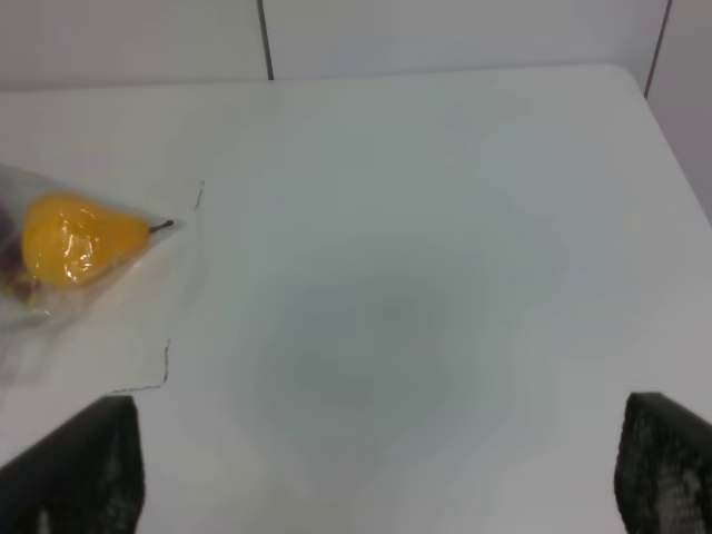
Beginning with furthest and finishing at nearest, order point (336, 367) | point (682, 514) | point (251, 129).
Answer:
1. point (251, 129)
2. point (336, 367)
3. point (682, 514)

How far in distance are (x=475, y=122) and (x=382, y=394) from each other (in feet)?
1.032

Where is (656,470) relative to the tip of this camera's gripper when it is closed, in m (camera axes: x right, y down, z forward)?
(0.047, 0.004, -0.005)

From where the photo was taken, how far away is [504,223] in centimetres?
55.1

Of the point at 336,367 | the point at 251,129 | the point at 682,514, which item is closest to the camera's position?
the point at 682,514

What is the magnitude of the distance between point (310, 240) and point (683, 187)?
0.316 metres

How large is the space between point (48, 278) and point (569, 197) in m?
0.412

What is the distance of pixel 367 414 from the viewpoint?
435 mm

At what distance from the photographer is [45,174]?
0.611 metres

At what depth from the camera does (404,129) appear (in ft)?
2.111

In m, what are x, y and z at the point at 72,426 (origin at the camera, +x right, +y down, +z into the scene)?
(-0.044, 0.024, 0.105)

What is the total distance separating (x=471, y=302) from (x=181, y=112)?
0.361m

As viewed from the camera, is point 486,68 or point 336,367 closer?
point 336,367

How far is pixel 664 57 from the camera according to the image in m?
0.711

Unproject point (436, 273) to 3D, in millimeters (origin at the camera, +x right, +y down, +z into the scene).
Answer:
(60, 4, 516)

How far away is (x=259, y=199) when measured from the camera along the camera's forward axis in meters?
0.581

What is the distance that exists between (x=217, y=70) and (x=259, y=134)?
129 mm

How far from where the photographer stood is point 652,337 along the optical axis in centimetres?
47.0

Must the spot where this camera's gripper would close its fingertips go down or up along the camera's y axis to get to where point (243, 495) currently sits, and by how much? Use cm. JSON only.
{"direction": "down", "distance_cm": 10.4}

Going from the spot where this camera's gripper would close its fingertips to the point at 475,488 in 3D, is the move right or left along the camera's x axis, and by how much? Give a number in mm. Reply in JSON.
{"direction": "right", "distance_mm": 66}

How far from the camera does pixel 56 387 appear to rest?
1.498 ft

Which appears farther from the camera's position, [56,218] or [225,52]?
[225,52]

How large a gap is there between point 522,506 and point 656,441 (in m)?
0.301

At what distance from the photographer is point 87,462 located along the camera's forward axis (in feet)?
0.352

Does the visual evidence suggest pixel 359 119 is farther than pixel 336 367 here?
Yes

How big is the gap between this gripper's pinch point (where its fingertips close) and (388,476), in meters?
0.302

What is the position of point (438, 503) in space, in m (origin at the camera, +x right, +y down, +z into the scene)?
(0.046, 0.136, 0.395)
